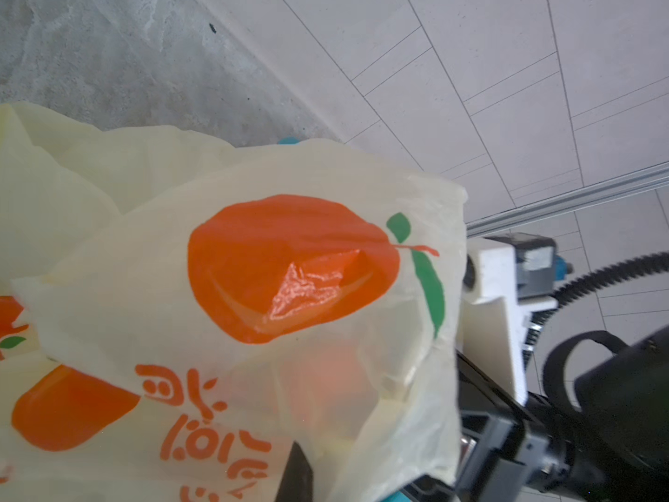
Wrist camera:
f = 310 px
Relative to pixel (378,36), pixel (654,249) is further back by 27.1 centimeters.
The range from the camera to pixel (394,131) is 63.5 centimeters.
As far as I can tell, pixel (343,494) is 7.1 centimeters from the camera.
Seen from the camera, pixel (412,137) lies at a depth of 65.0 centimeters.
The distance between the camera and pixel (627,162) comes out to 74.0 centimeters.
Pixel (324,84) is at a depth of 53.7 centimeters.
